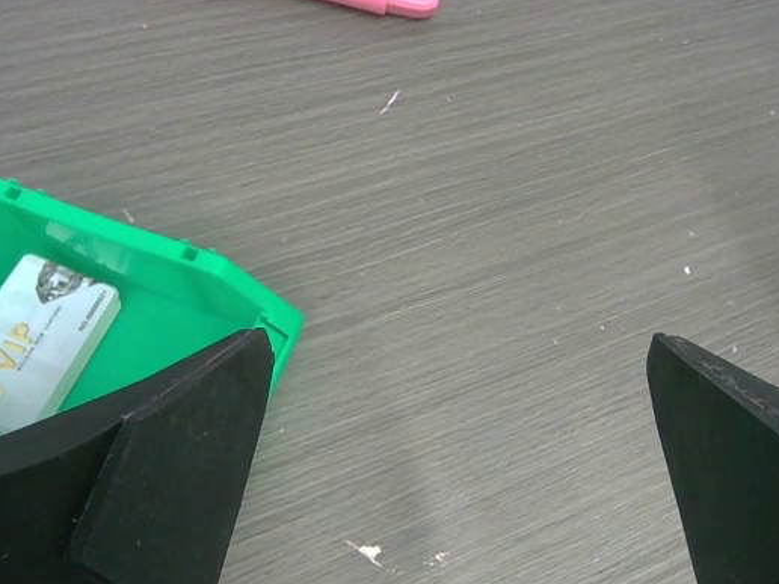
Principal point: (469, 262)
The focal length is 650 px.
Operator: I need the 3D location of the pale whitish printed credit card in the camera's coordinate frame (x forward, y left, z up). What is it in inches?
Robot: (13.3, 9.4, -2.2)
